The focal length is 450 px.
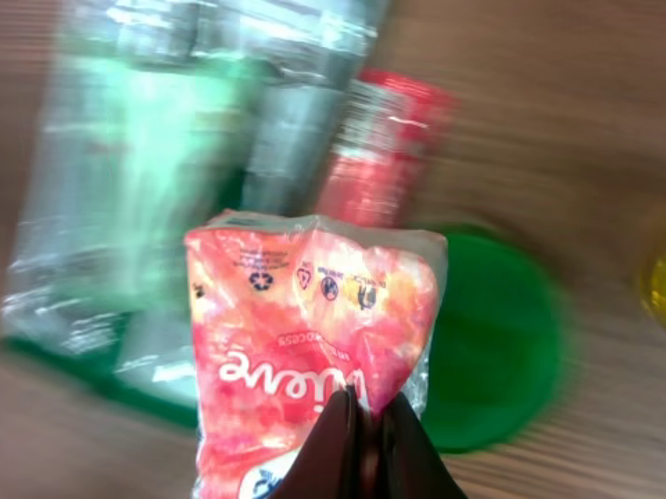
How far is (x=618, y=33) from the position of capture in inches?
6.55

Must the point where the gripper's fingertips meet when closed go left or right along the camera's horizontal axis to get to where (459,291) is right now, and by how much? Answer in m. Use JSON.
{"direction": "right", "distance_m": 0.047}

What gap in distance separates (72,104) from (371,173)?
0.163m

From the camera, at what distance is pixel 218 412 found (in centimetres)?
10.1

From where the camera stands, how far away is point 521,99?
180 mm

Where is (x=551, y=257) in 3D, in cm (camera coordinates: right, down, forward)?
(9.4, 0.3, 18.6)

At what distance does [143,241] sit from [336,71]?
0.352 ft

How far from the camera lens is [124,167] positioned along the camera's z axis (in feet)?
0.606

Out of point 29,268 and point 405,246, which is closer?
point 405,246

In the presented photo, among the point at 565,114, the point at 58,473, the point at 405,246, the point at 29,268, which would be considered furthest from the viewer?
the point at 58,473

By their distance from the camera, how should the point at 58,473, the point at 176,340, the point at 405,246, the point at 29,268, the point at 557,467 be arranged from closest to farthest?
the point at 405,246
the point at 557,467
the point at 176,340
the point at 29,268
the point at 58,473

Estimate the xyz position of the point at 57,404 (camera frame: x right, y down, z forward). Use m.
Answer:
(-0.163, 0.092, 0.280)

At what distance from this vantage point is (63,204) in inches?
9.93

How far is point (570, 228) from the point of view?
7.17 inches

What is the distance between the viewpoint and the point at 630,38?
0.542ft

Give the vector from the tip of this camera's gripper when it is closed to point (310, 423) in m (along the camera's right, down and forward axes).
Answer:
(-0.012, 0.003, 0.002)

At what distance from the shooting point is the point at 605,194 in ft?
0.579

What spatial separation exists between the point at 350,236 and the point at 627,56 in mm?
154

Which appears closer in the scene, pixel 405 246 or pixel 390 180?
pixel 405 246

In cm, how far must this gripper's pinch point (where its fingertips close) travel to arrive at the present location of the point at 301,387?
1.5

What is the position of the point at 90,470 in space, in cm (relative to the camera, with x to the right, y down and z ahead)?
(-14.5, 13.4, 28.2)

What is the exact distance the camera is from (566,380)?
19.3cm

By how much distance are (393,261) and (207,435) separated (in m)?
0.057

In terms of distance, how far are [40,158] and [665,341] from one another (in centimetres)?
31.8

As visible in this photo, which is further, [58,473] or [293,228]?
[58,473]

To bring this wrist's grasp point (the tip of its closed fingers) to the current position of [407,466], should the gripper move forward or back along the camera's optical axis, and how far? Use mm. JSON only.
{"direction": "back", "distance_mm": 32}
